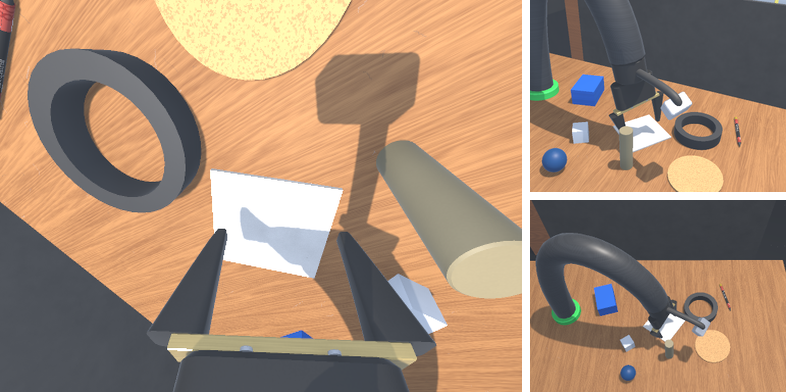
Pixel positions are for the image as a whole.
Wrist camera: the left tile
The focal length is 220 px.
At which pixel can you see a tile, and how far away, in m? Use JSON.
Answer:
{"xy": [273, 221], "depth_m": 0.173}

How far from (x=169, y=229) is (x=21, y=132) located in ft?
0.461

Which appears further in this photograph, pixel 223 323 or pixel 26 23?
pixel 223 323

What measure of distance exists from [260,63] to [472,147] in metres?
0.128

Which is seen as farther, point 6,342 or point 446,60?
point 6,342

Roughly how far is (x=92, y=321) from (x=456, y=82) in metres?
0.665

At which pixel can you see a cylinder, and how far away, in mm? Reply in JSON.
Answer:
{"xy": [455, 224], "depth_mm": 69}

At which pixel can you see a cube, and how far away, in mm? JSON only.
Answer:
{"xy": [419, 302], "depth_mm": 165}

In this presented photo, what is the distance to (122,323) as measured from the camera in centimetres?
51.0

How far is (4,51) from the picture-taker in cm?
13.9

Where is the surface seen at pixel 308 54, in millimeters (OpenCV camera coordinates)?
(24, -72, 111)

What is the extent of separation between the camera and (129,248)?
23.3 centimetres

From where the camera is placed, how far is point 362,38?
0.107 m

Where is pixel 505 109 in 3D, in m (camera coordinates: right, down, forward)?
(0.125, -0.044, 0.111)

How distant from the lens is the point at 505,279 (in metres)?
0.063

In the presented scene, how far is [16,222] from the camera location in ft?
1.380

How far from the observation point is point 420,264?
17.3cm

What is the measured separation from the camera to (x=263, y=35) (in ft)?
0.362

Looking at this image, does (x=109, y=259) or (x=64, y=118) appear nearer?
(x=64, y=118)

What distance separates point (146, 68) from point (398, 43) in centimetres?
13.4
